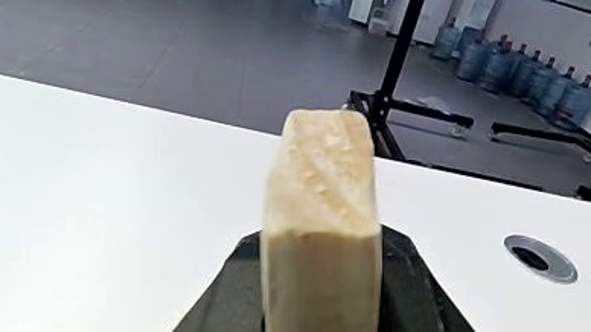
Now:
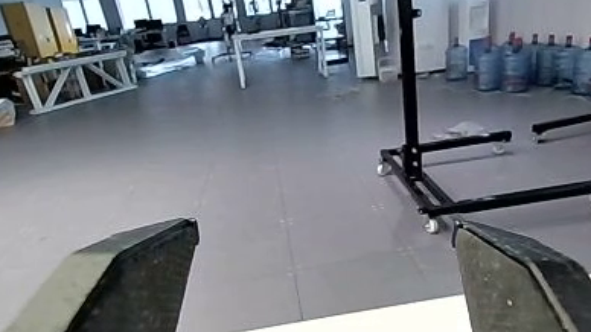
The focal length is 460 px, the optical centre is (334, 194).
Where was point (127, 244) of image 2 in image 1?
on the gripper
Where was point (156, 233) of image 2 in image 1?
on the gripper
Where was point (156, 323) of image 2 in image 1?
on the gripper
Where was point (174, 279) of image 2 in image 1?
on the gripper
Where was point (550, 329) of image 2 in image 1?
on the gripper
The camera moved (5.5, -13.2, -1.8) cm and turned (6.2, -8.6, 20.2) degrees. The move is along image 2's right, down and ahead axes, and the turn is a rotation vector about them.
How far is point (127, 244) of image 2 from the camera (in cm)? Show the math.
Same point in image 1: it moves with the camera, so can't triangulate
Depth by eye ≈ 7.6 cm
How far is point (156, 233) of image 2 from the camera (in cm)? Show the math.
Same point in image 1: it moves with the camera, so can't triangulate
Depth by eye ≈ 8.3 cm
